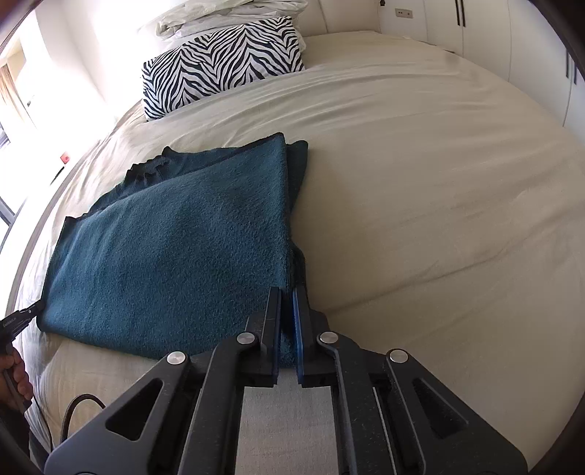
Relative to the spot at pixel (288, 343), how far back does the spot at pixel (422, 207) sit? (Unit: centimetres)
4.9
Relative to the spot at pixel (465, 188), how far back does the spot at pixel (454, 105) sit? (Unit: centimetres)
8.4
Relative to the spot at pixel (271, 420), how far back does the spot at pixel (158, 135) sit? (Unit: centimetres)
33.6
Depth reading at the spot at pixel (306, 128)? (Unit: centimetres)
25.8
Quick check: how far is the spot at pixel (465, 188) from the spot at pixel (306, 128)? (Unit: centimetres)
19.4
